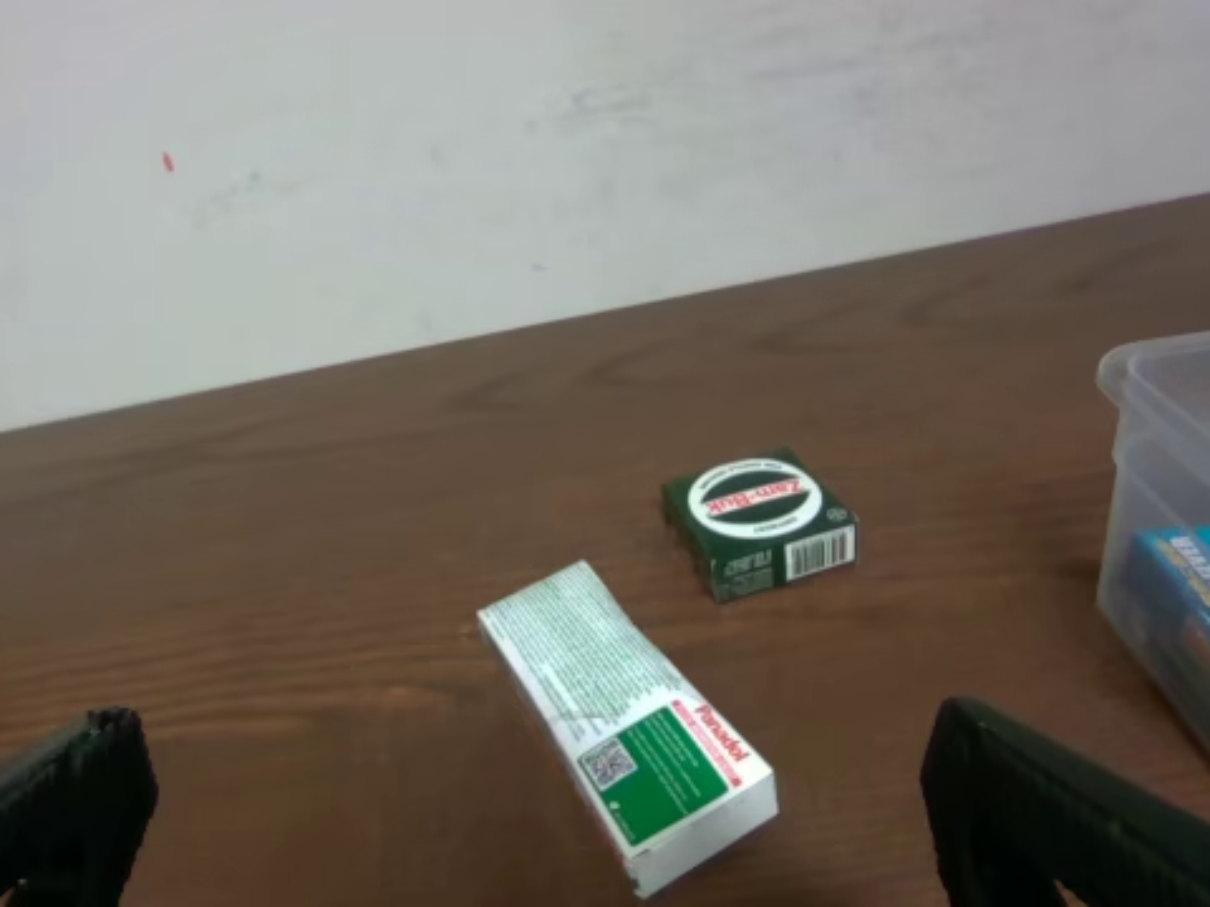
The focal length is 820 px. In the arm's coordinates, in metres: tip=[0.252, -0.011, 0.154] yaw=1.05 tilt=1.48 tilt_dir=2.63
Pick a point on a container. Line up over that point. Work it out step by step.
Container: pixel (1208, 575)
Where the gripper would land: below the picture
Error right in the picture ≈ 0.192 m
Error up in the picture ≈ 0.125 m
Picture right, in the arm's axes = (cos(yaw), sin(yaw)) = (cos(1.05), sin(1.05)) = (0.498, 0.867)
Picture up, in the arm's axes = (-sin(yaw), cos(yaw)) = (-0.867, 0.498)
Move = error right × picture right + error up × picture up = 0.192 × (0.498, 0.867) + 0.125 × (-0.867, 0.498) = (-0.013, 0.229) m
New position = tip + move = (0.252, -0.011) + (-0.013, 0.229) = (0.239, 0.218) m
Distance to move = √((-0.013)² + 0.229²) = 0.229 m
Already lined up (within 0.02 m)? 0.229 ≥ 0.02, so no
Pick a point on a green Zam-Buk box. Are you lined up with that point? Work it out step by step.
Green Zam-Buk box: pixel (767, 527)
Where the gripper would land: below the picture
Error right in the picture ≈ 0.082 m
Error up in the picture ≈ 0.207 m
Picture right, in the arm's axes = (cos(yaw), sin(yaw)) = (cos(1.05), sin(1.05)) = (0.498, 0.867)
Picture up, in the arm's axes = (-sin(yaw), cos(yaw)) = (-0.867, 0.498)
Move = error right × picture right + error up × picture up = 0.082 × (0.498, 0.867) + 0.207 × (-0.867, 0.498) = (-0.139, 0.174) m
New position = tip + move = (0.252, -0.011) + (-0.139, 0.174) = (0.113, 0.163) m
Distance to move = √((-0.139)² + 0.174²) = 0.223 m
Lined up (within 0.02 m)? 0.223 ≥ 0.02, so no
